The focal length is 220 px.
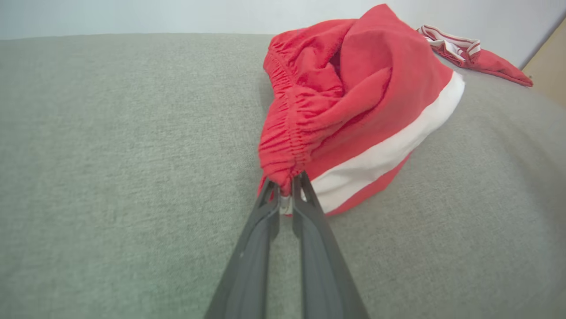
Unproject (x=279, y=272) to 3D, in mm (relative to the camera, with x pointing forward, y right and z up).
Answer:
(123, -3, -60)

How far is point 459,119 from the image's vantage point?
251mm

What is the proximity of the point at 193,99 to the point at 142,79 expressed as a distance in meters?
0.062

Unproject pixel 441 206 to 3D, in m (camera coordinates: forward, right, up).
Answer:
(0.171, 0.128, -0.031)

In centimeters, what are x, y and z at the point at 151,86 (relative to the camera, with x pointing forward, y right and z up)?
(20.0, -12.6, 7.8)

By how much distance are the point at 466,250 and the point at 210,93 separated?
250 mm

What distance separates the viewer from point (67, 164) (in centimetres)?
13.8

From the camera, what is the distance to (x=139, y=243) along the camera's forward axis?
119 mm

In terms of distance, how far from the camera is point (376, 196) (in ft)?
0.540

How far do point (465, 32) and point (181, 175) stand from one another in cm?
104.0

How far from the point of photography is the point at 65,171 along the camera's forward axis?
0.443ft

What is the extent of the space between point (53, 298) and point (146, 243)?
0.159 ft

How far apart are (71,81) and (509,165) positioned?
1.473 ft

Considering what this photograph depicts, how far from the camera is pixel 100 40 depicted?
0.855ft

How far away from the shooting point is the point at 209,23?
48.2cm

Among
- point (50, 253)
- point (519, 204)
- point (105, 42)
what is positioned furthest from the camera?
point (105, 42)

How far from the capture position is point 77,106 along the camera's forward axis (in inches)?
6.73

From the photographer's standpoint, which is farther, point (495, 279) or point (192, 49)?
point (192, 49)

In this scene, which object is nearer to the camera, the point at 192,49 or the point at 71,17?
the point at 192,49

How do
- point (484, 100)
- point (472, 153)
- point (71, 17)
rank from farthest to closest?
point (71, 17), point (484, 100), point (472, 153)

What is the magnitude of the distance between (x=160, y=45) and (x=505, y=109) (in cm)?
48.0

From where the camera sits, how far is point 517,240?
166 mm

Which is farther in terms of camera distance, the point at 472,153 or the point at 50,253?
the point at 472,153
